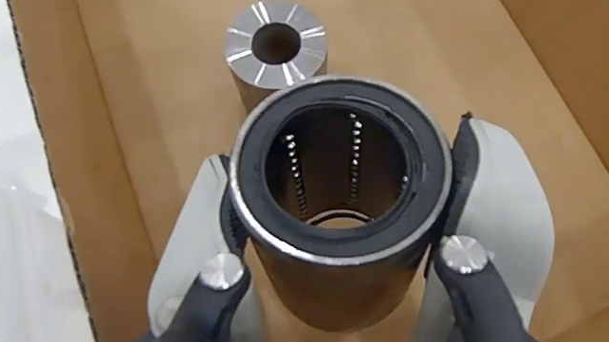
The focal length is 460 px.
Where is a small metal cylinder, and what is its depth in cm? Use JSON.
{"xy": [274, 47], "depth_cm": 17.2}
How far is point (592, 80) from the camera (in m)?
0.20
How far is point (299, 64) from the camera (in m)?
0.16
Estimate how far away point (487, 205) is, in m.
0.10
